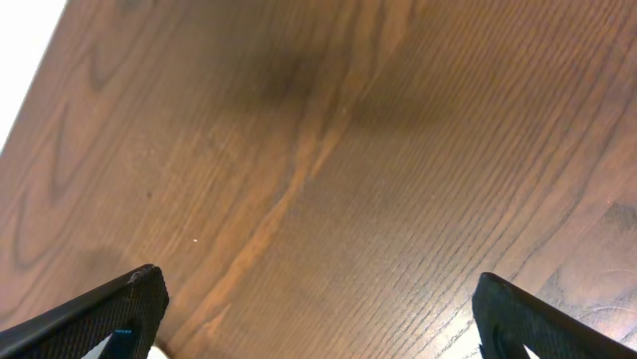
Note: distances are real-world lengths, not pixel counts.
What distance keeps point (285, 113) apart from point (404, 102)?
9.9 centimetres

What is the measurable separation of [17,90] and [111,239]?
185 millimetres

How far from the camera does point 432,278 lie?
0.800ft

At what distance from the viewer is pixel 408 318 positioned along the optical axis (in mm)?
249

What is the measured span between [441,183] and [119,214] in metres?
0.314

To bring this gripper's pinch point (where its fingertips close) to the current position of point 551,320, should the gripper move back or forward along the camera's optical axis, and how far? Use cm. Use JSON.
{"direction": "back", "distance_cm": 3.0}

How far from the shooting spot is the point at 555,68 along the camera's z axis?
219 mm

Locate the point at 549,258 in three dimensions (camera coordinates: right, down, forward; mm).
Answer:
(162, 56, 221)

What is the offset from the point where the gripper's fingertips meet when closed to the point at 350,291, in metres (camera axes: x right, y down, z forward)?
(0.029, 0.057, 0.168)

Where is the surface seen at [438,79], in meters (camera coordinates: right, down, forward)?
(0.092, -0.074, 0.241)

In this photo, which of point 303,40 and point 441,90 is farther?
point 303,40

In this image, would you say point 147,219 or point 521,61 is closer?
point 521,61

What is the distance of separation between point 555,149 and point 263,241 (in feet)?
0.767

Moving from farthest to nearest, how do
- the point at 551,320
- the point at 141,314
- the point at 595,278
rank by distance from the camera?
the point at 595,278 > the point at 141,314 > the point at 551,320

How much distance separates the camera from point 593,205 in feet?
0.699

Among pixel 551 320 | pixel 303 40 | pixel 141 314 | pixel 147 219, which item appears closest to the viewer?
pixel 551 320

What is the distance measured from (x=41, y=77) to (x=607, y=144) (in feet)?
1.724

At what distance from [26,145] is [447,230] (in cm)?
46.1

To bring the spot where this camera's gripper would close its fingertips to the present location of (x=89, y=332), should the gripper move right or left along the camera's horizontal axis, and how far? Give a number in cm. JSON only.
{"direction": "left", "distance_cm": 4.8}

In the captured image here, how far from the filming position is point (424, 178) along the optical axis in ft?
0.804

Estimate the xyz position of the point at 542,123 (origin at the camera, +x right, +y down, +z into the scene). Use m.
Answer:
(0.157, -0.038, 0.221)

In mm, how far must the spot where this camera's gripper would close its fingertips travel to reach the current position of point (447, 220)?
176

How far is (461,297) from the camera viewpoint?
0.238 m

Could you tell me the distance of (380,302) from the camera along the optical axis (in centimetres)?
25.6

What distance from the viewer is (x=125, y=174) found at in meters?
0.332

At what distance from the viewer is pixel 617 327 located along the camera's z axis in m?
0.210

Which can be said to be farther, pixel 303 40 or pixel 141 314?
pixel 303 40
